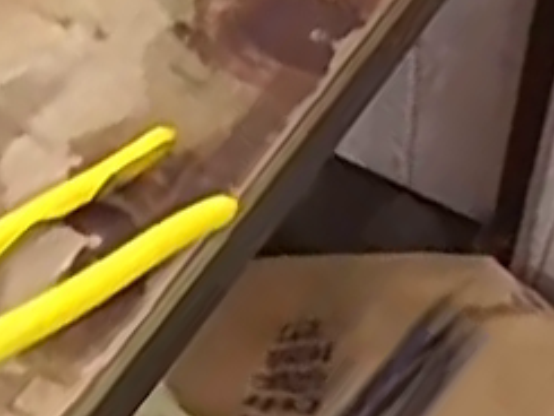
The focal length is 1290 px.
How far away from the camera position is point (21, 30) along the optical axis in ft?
1.65

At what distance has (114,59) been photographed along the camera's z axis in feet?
1.63

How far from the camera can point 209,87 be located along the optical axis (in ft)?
1.59

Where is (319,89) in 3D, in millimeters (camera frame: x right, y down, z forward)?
(16, -45, 484)

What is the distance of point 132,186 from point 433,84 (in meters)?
0.58

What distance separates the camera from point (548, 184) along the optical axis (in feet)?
3.35

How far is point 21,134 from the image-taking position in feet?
1.56

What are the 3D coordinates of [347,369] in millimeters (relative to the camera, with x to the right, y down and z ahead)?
(52, 121, 979)

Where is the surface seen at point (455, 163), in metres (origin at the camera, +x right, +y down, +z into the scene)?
(0.145, -0.036, 1.062)

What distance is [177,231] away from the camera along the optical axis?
1.442 ft

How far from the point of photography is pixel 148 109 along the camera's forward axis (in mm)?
479

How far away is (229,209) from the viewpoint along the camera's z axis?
1.462 feet

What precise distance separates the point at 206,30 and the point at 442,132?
1.855 feet

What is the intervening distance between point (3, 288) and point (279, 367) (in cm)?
57.8

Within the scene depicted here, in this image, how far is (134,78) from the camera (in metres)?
0.49

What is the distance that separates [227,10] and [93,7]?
5.4cm
